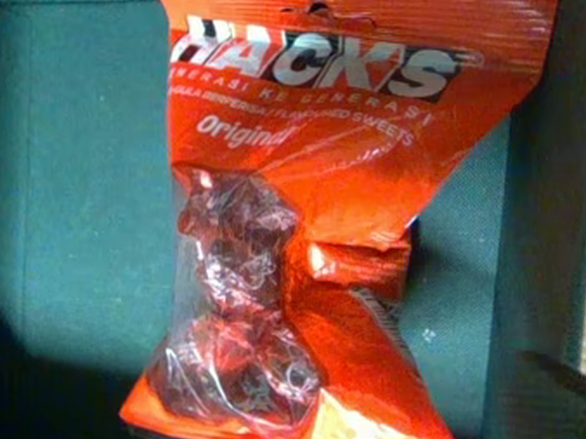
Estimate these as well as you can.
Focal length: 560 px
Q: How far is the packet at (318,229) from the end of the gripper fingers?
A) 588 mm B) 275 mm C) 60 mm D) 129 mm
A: C
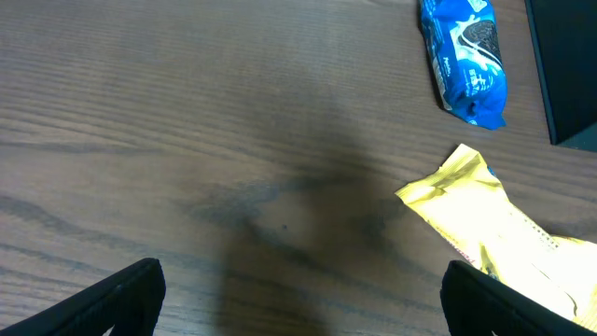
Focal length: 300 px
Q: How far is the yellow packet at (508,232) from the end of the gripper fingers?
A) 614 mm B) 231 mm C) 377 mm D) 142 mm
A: D
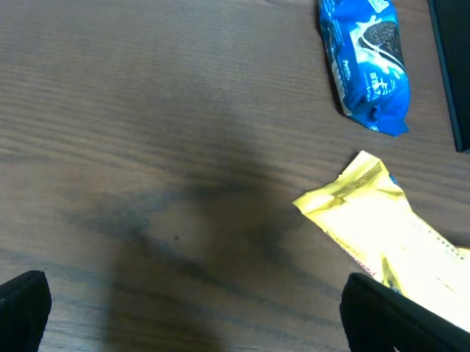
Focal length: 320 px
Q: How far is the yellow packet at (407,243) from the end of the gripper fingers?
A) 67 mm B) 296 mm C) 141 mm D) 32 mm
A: C
